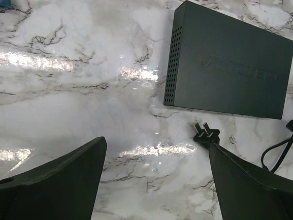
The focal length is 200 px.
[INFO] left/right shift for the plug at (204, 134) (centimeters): right: 5
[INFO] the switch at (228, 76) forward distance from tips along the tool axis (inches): 4
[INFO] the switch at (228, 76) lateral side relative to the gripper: right
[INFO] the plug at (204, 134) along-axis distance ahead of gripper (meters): 0.05
